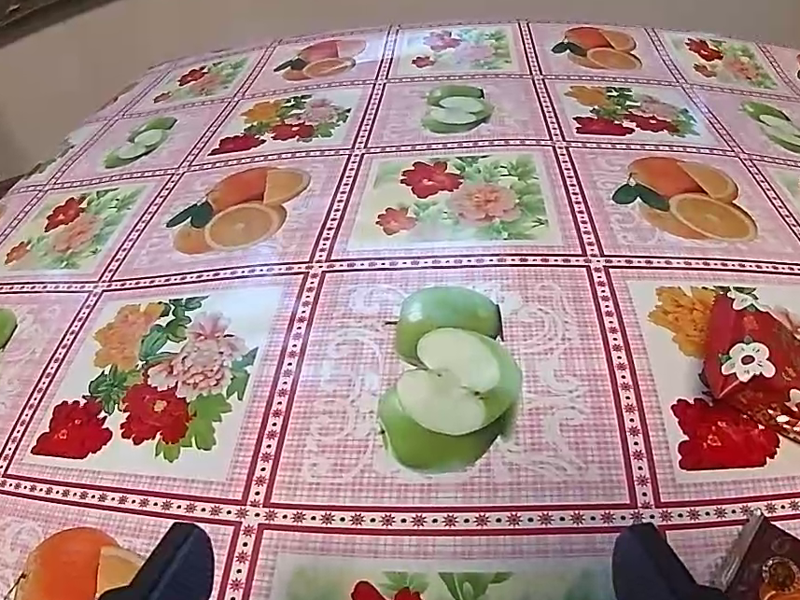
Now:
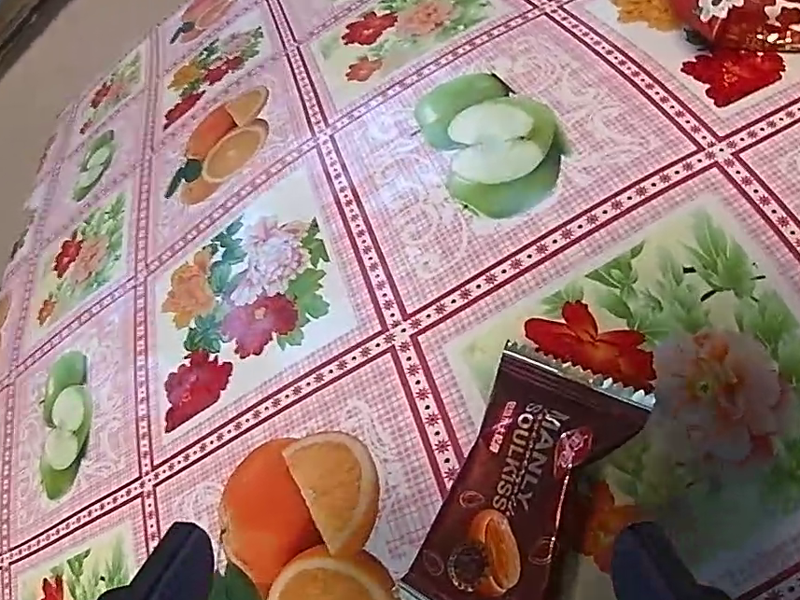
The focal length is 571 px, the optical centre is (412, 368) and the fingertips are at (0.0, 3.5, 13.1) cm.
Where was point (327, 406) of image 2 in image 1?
[157, 536]
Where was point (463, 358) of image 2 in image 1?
[288, 577]
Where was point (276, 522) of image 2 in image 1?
out of view
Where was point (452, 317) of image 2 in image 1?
[302, 533]
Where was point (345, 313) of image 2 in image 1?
[223, 461]
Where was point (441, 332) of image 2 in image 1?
[285, 540]
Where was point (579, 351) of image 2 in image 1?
out of view
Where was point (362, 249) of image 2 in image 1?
[273, 410]
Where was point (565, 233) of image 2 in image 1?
[449, 519]
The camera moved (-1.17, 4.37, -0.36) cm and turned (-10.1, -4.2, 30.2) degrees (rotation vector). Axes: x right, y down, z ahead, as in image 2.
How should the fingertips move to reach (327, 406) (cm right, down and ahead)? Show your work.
Match in image 1: (157, 536)
Lens distortion: too large to triangulate
Depth by eye ≈ 18.3 cm
Right of the camera = (x − centre x) × depth / focal length = (327 − 412) × 18.3 / 571 = -2.7 cm
Down from the camera = (y − centre y) × depth / focal length = (406 − 368) × 18.3 / 571 = 1.2 cm
Offset = (right, down, depth) − fingertips = (-2.7, 1.2, 18.3) − (0.0, 3.5, 13.1) = (-2.7, -2.3, 5.2) cm
Between the fingers? no
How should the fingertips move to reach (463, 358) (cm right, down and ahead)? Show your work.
Match in image 1: (288, 577)
Lens distortion: too large to triangulate
Depth by eye ≈ 16.8 cm
Right of the camera = (x − centre x) × depth / focal length = (463 − 412) × 16.8 / 571 = 1.5 cm
Down from the camera = (y − centre y) × depth / focal length = (358 − 368) × 16.8 / 571 = -0.3 cm
Offset = (right, down, depth) − fingertips = (1.5, -0.3, 16.8) − (0.0, 3.5, 13.1) = (1.5, -3.8, 3.7) cm
Between the fingers? no
